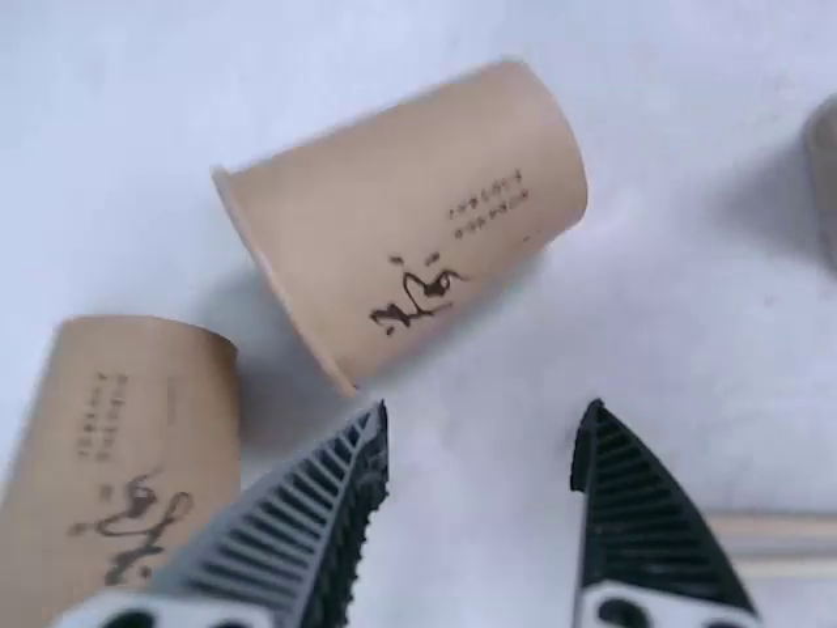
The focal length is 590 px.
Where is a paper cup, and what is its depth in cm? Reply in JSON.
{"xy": [406, 223], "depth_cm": 13.4}
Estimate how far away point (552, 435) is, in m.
0.174
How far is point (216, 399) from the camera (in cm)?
15.9
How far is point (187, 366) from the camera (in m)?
0.154
